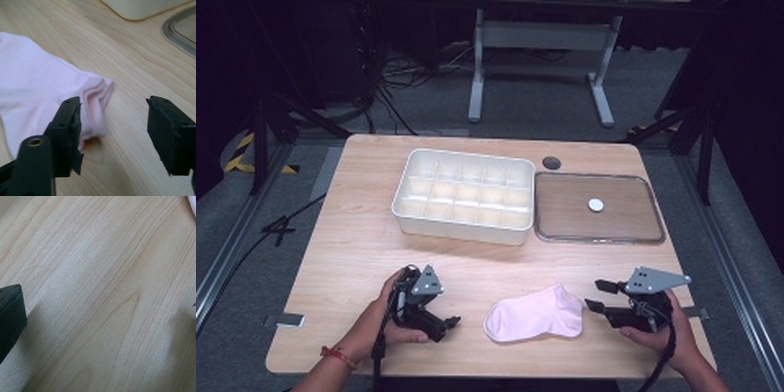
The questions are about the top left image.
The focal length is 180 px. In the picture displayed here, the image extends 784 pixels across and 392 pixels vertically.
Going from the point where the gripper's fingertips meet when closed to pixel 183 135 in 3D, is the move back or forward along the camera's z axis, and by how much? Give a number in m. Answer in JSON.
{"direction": "back", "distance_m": 0.044}

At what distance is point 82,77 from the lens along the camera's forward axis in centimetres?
17.8

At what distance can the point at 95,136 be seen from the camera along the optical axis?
0.149 meters

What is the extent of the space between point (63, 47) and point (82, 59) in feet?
0.109

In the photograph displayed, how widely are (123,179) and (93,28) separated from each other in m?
0.189

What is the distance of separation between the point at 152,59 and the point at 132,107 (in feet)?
0.233

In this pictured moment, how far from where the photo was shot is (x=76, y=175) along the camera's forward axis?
132 millimetres

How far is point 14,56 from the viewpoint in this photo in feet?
0.654

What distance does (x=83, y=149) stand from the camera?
0.143m

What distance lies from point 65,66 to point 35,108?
0.054m

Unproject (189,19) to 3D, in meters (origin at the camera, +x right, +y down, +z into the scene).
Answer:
(0.125, -0.108, 0.241)

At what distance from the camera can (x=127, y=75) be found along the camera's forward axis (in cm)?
18.8

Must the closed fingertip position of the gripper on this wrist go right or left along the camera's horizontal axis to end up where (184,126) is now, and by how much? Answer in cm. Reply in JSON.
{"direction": "right", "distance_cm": 2.4}

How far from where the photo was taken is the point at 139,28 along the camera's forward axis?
0.236m

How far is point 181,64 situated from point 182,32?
0.056 m

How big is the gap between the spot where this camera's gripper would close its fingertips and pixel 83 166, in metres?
0.056

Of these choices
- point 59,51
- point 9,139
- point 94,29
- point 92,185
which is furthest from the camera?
point 94,29

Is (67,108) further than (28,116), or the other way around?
(28,116)

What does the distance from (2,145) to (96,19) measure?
0.650 feet

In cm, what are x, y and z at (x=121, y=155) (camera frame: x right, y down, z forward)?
(1.8, 4.6, 14.0)

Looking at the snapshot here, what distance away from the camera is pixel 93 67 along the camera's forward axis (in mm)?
196

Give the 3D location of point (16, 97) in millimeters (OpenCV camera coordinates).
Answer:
(-78, 0, 171)

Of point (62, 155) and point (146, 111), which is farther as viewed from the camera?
point (146, 111)

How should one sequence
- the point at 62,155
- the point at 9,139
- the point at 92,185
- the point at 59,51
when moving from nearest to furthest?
the point at 62,155 → the point at 92,185 → the point at 9,139 → the point at 59,51

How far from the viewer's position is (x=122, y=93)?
0.573 ft

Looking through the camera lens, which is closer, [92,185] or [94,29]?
[92,185]

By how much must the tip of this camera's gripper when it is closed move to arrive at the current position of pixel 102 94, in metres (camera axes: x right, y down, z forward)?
(-0.005, -0.010, 0.060)
